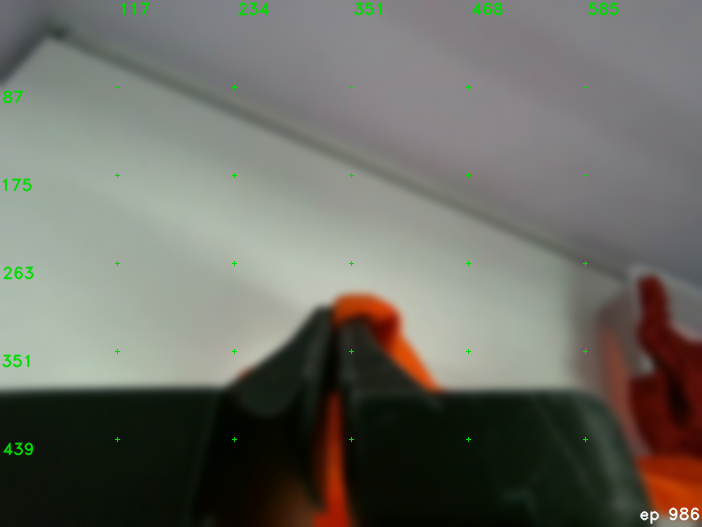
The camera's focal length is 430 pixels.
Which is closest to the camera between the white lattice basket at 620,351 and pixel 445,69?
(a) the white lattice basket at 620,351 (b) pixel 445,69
b
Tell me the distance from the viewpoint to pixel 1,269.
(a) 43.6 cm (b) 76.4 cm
a
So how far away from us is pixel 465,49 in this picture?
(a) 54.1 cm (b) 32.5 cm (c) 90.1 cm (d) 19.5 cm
a
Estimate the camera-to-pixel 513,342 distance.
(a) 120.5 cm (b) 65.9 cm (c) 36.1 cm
b
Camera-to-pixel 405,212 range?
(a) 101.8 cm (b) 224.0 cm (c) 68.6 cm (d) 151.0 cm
c
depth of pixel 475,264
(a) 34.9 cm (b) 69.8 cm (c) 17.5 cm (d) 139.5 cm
b
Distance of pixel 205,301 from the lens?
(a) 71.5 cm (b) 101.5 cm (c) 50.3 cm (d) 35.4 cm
c
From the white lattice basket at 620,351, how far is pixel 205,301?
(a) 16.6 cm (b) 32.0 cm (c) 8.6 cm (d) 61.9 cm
d
